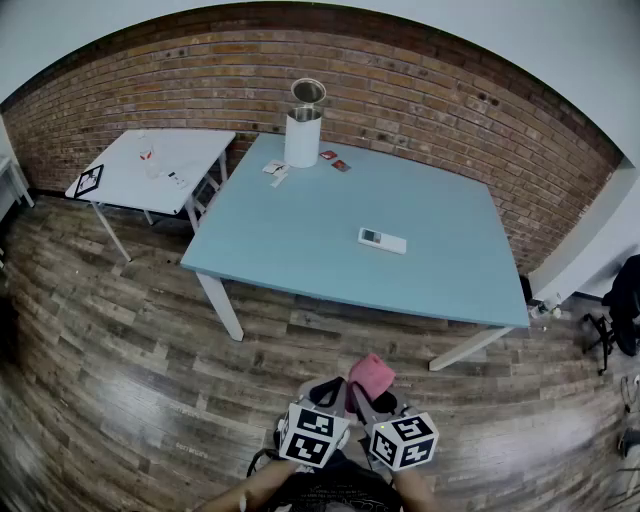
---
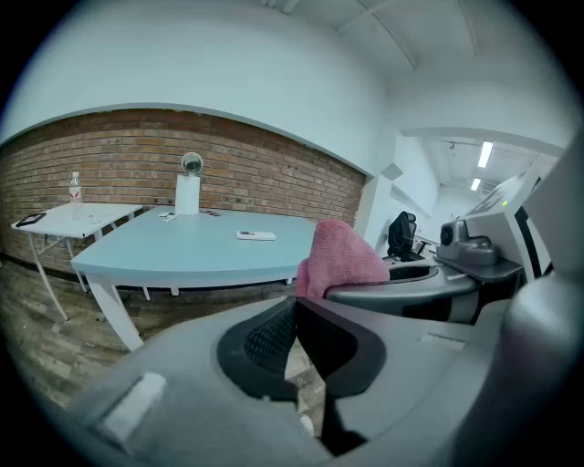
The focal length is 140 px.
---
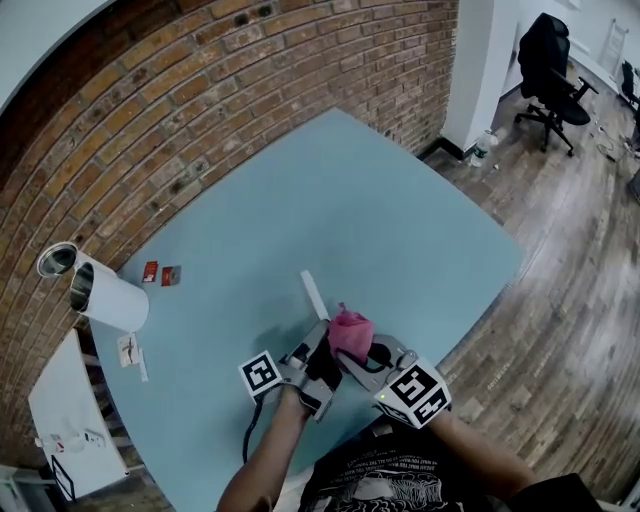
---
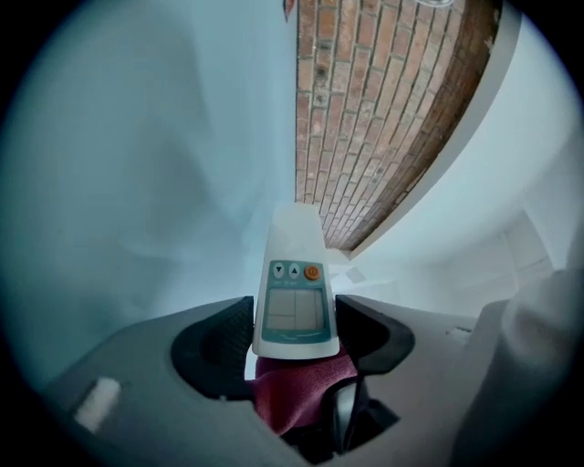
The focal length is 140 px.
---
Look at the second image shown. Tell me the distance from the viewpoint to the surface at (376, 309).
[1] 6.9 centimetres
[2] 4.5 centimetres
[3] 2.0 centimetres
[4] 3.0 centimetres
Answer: 1
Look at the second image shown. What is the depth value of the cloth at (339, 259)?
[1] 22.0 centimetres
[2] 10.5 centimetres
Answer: 2
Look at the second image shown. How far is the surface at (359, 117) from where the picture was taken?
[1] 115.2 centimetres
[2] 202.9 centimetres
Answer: 1
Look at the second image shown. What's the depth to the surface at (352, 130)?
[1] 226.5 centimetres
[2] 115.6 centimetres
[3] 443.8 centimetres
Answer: 2
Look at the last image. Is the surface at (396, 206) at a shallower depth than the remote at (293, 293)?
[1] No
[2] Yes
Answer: 1
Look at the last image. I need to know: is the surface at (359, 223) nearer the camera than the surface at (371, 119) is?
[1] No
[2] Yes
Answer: 1
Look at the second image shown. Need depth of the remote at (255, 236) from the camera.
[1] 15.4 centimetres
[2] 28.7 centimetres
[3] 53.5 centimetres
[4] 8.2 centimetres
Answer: 3
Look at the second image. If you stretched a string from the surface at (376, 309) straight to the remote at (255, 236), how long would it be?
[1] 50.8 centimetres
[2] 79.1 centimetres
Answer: 1
